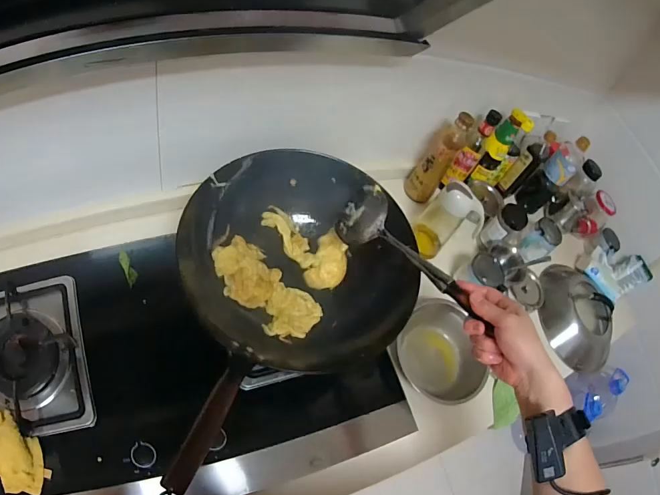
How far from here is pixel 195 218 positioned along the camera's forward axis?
0.509m

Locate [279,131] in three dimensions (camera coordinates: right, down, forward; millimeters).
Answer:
(-92, -223, 764)

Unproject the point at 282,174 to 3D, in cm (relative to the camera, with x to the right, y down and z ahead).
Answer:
(-7.7, -12.1, 66.5)

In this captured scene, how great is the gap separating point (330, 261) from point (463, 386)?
1.097 feet

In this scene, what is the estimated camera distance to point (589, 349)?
2.811 ft

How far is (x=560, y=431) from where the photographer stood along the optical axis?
1.124 feet

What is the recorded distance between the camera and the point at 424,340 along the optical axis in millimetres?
736

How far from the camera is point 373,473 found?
1.900ft

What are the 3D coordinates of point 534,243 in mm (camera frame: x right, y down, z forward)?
(497, -21, 913)

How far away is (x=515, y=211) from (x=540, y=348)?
0.512 meters

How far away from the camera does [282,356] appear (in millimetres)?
583

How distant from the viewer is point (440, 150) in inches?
32.47

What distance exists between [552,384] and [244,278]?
44.7 centimetres

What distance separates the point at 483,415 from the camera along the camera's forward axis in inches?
27.49

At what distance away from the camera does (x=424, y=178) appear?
88.5 cm

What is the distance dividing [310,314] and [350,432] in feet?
1.240
